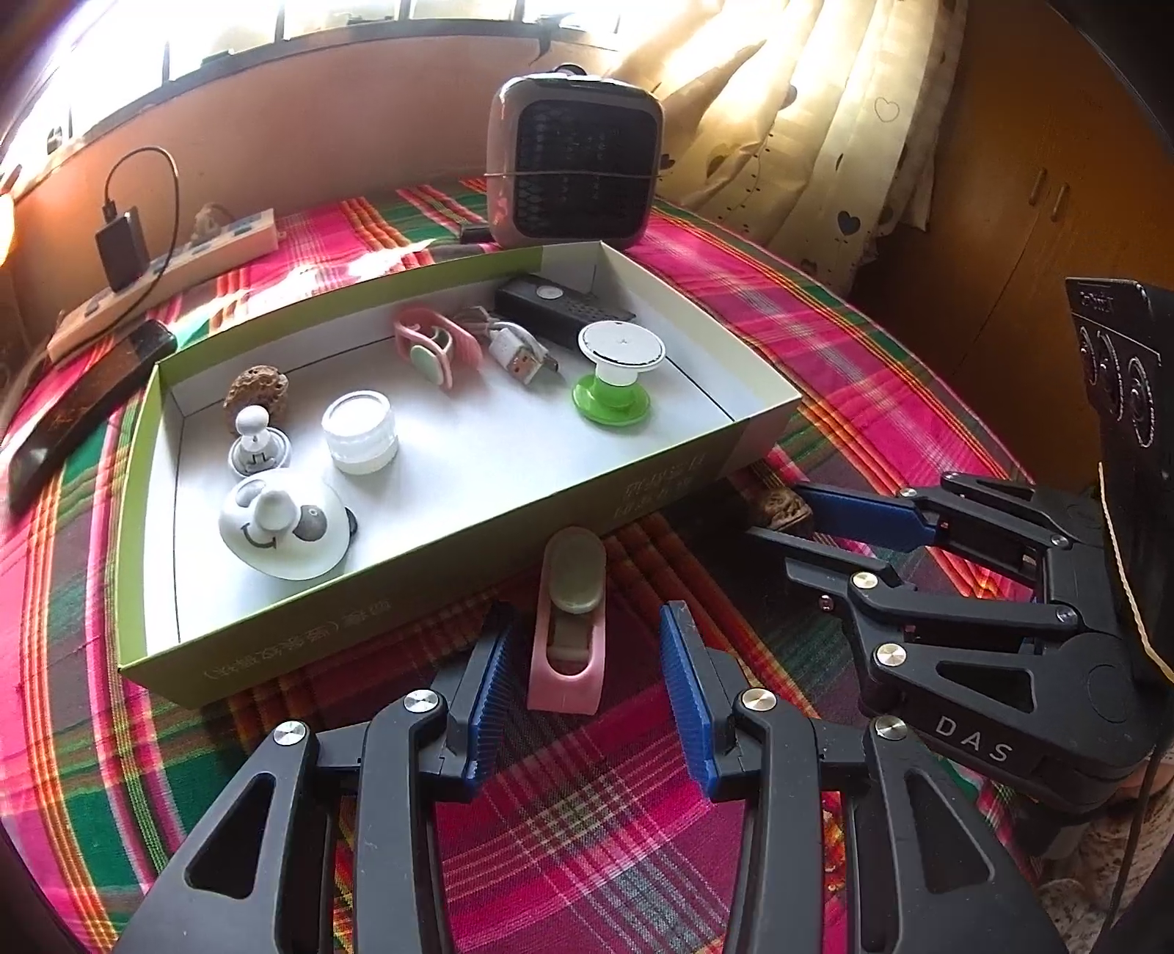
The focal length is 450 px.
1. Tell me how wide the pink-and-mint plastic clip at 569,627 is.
Side to side, the width of the pink-and-mint plastic clip at 569,627 is about 1.7 cm.
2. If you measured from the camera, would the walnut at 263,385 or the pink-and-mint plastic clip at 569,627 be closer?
Checking the walnut at 263,385 against the pink-and-mint plastic clip at 569,627, the one with less depth is the pink-and-mint plastic clip.
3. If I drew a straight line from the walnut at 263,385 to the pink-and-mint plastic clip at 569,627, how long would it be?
As the crow flies, the walnut at 263,385 to the pink-and-mint plastic clip at 569,627 is 14.2 cm.
